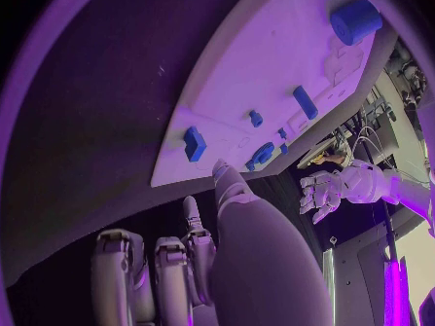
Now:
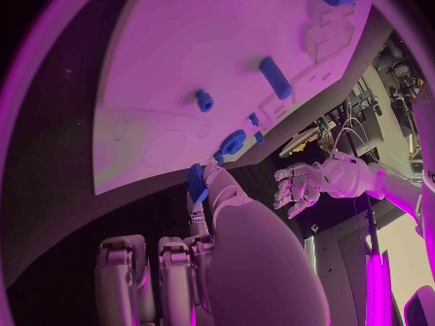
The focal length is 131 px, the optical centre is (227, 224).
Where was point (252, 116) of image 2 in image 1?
[281, 130]
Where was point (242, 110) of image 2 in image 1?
[275, 125]
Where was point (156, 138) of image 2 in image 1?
[210, 144]
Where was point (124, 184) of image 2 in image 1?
[174, 182]
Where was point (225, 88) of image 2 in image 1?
[267, 109]
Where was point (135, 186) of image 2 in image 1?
[181, 185]
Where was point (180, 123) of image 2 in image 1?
[230, 134]
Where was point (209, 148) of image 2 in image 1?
[245, 157]
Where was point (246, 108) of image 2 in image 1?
[278, 124]
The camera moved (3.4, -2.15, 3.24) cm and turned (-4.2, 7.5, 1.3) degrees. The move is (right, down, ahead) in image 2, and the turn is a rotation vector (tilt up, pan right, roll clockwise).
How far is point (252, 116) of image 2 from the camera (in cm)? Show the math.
In image 1: (281, 130)
Lens distortion: too large to triangulate
Depth: about 20.2 cm
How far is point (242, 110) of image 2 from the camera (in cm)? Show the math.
In image 1: (275, 125)
Lens distortion: too large to triangulate
Depth: about 17.7 cm
